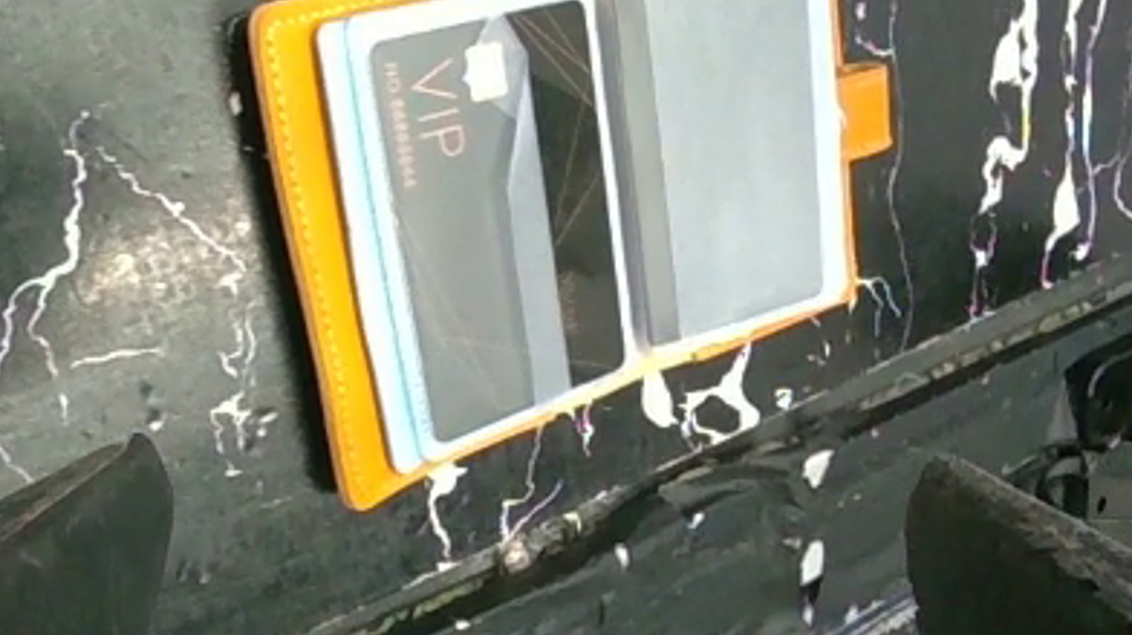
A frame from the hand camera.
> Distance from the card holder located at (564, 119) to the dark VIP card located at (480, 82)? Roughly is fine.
2 cm
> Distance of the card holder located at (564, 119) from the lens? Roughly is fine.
27 cm
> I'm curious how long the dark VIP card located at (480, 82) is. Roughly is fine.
8 cm
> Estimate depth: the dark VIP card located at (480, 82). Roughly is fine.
25 cm
